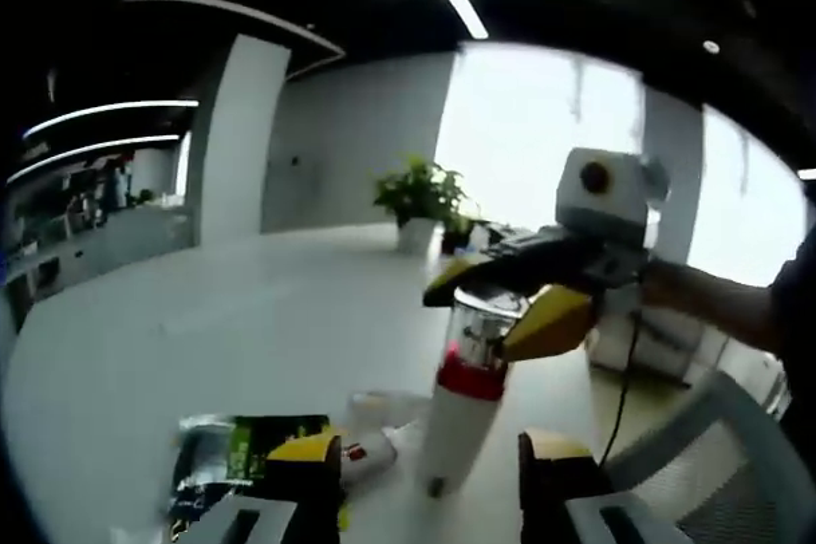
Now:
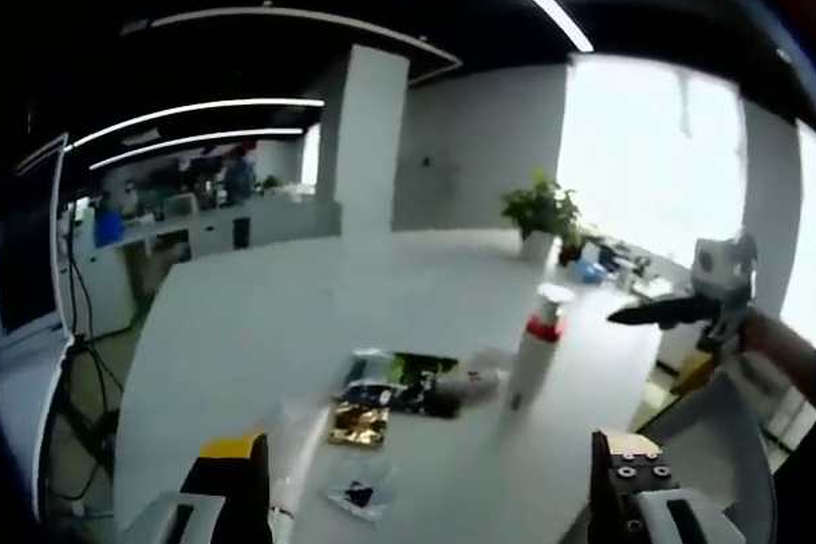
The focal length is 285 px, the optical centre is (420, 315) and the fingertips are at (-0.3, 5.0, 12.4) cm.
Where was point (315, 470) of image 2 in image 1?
out of view
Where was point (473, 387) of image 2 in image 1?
[358, 469]
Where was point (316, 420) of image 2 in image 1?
out of view
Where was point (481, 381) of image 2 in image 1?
[367, 456]
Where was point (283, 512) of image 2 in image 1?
out of view
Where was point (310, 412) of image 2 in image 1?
out of view
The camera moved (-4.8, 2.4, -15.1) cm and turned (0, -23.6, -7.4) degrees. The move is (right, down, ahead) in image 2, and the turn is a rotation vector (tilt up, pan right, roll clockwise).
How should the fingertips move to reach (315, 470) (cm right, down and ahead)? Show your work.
In image 1: out of view, so can't triangulate
Estimated depth ≈ 23.4 cm
Right of the camera ≈ -10.2 cm
Down from the camera ≈ 15.1 cm
Offset = (right, down, depth) - fingertips = (-10.2, 15.1, 23.4) - (-0.3, 5.0, 12.4) = (-9.9, 10.1, 11.0) cm
Between the fingers? no
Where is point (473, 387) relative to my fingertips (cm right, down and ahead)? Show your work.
In image 1: (358, 469)
Lens distortion: too large to triangulate
Estimated depth ≈ 33.9 cm
Right of the camera ≈ 6.6 cm
Down from the camera ≈ 8.9 cm
Offset = (right, down, depth) - fingertips = (6.6, 8.9, 33.9) - (-0.3, 5.0, 12.4) = (6.9, 3.9, 21.5) cm
Between the fingers? no
